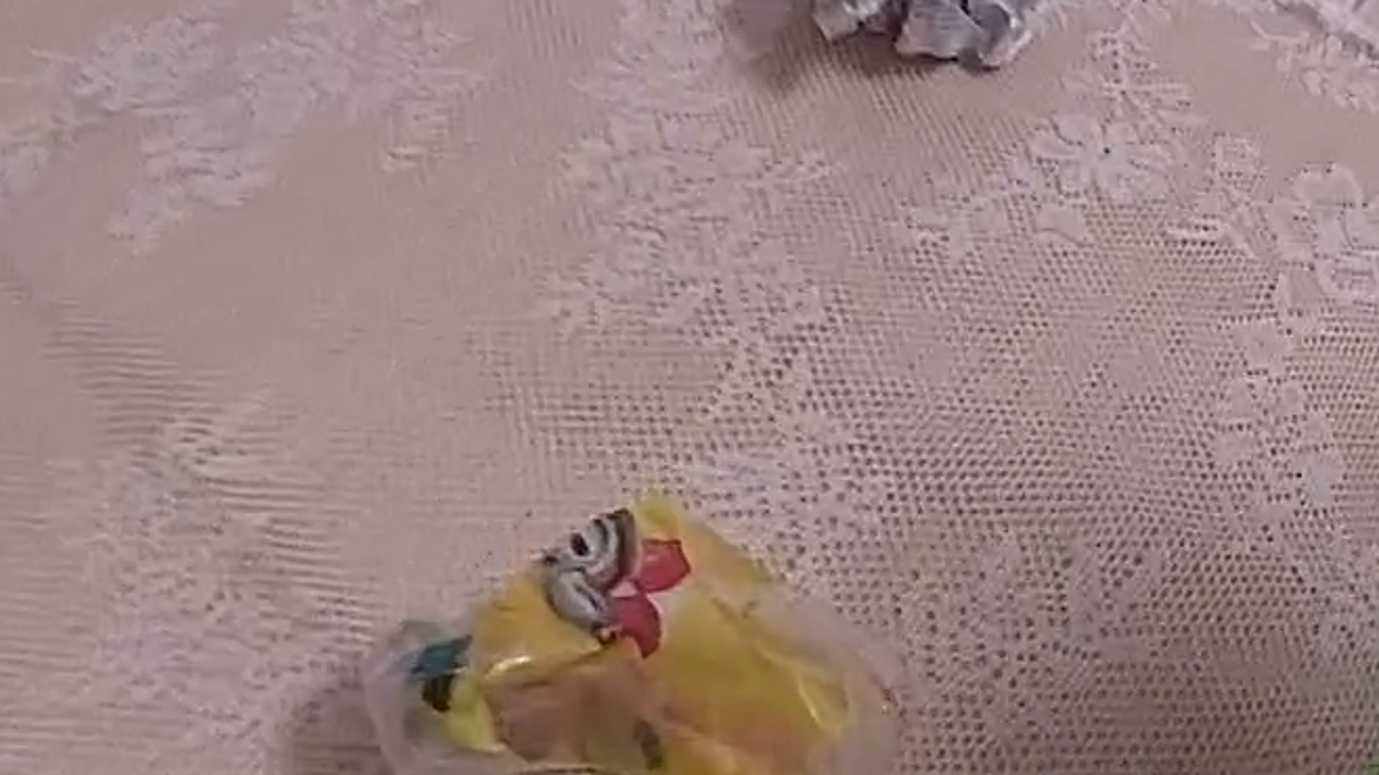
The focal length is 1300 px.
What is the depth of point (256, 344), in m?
0.243
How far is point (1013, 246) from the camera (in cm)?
25.5
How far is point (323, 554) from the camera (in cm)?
21.9
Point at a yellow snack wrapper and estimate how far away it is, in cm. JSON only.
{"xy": [650, 654], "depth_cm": 17.3}
